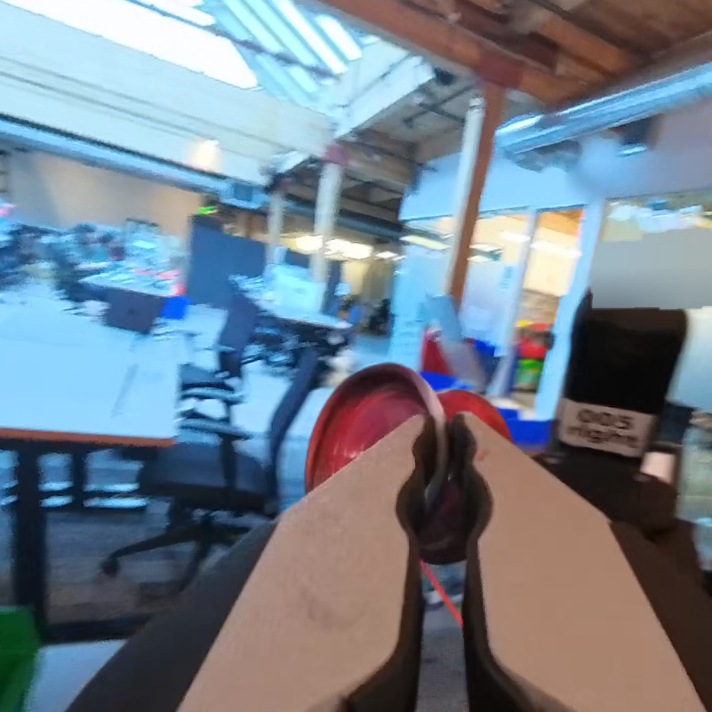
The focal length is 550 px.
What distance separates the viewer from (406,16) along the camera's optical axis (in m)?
4.276

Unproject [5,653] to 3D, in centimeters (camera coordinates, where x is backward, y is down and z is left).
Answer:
(-62.0, 33.3, 37.5)

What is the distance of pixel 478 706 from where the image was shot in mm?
66

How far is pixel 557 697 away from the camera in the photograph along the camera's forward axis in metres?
0.057

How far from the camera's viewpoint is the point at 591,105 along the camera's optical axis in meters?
3.842

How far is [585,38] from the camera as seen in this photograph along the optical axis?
14.729ft

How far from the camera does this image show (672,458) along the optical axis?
841 mm

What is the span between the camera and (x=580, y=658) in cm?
6.1

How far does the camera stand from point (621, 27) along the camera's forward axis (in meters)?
4.414

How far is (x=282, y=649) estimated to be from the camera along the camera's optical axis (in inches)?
2.72
